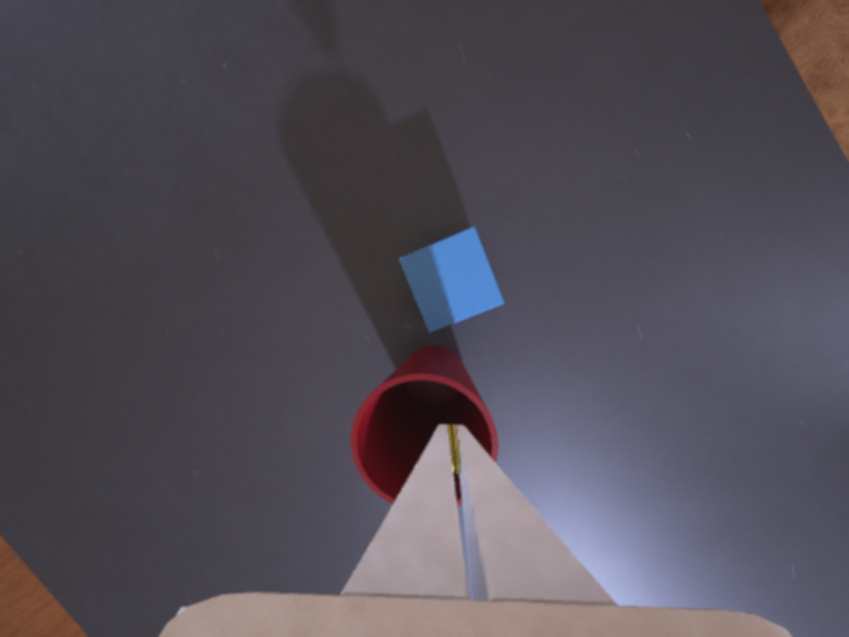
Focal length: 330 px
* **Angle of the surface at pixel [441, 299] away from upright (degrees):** 90
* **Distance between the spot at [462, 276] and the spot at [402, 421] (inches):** 4.2
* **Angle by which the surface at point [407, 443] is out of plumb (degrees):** 6
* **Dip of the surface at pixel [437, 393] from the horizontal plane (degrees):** 0
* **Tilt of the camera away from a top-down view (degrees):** 10
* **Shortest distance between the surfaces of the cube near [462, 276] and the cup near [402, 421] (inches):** 0.6
